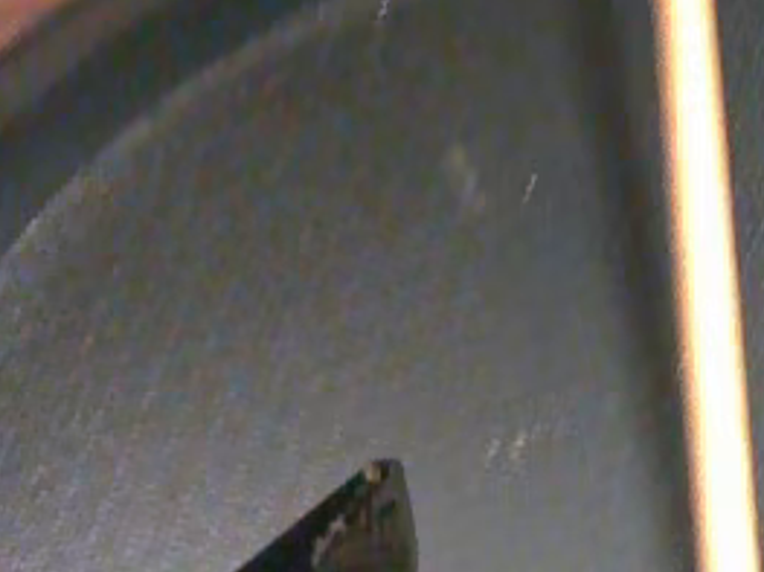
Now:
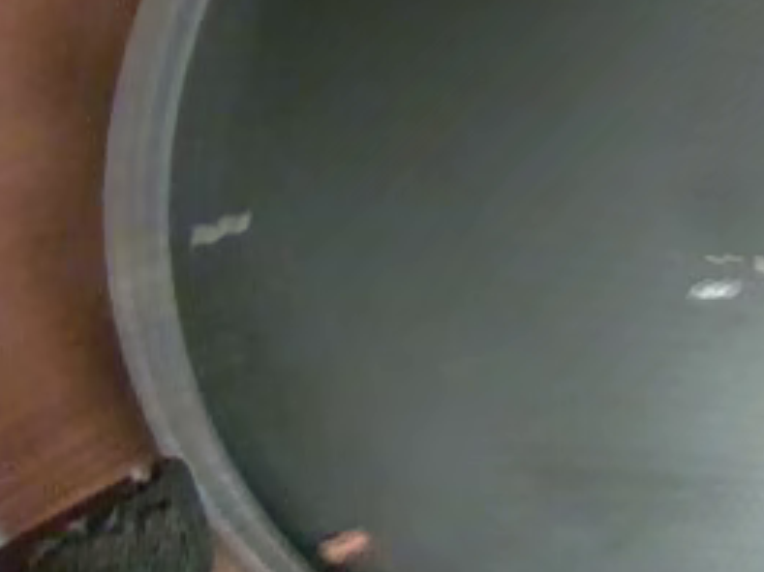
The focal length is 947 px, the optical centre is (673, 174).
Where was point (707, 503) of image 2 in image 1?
out of view
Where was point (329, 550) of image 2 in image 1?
out of view
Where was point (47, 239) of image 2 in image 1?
out of view
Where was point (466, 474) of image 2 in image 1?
out of view
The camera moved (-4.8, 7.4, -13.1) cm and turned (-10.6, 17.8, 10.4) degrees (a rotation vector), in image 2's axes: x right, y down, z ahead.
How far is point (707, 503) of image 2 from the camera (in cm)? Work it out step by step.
Match in image 1: out of view, so can't triangulate
Estimated depth: about 34.6 cm
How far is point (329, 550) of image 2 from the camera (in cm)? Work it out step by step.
Match in image 1: out of view, so can't triangulate
Estimated depth: about 29.5 cm
